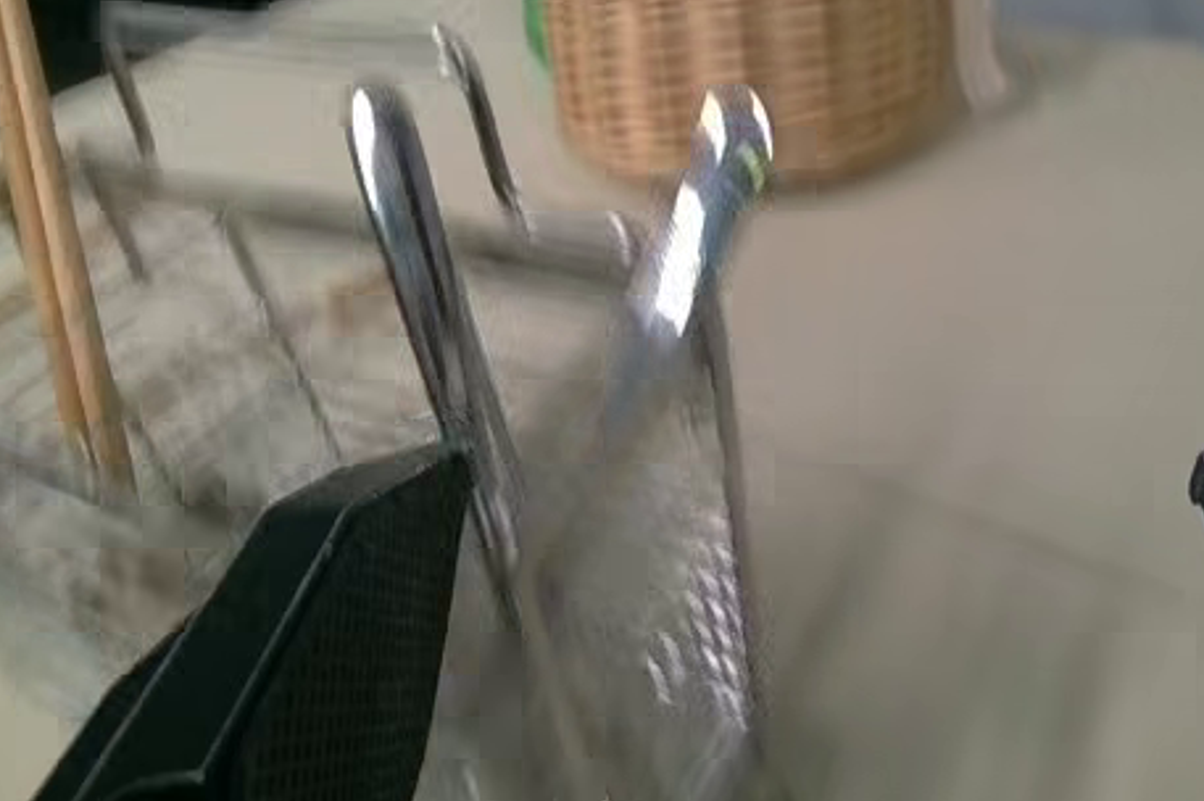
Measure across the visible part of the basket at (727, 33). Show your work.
Physical size ≈ 19.7 cm
Edge pixels: (552, 47), (949, 16)
Size in pixels = √((949 − 552)² + (47 − 16)²) = 398 px
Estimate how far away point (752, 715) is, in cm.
24.6
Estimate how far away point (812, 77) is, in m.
0.47
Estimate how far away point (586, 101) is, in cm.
47.1
